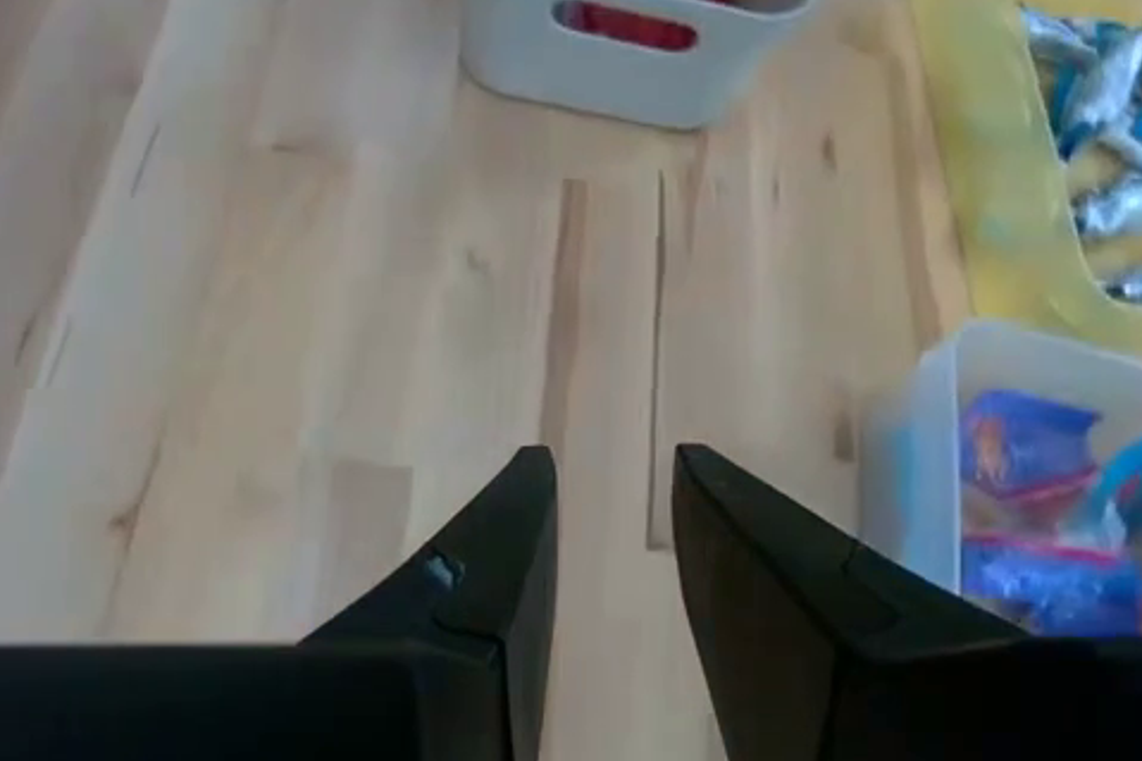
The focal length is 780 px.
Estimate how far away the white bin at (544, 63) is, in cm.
31.0
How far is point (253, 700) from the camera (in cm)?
3.4
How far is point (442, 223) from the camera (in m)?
0.32
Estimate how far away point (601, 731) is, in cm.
26.3
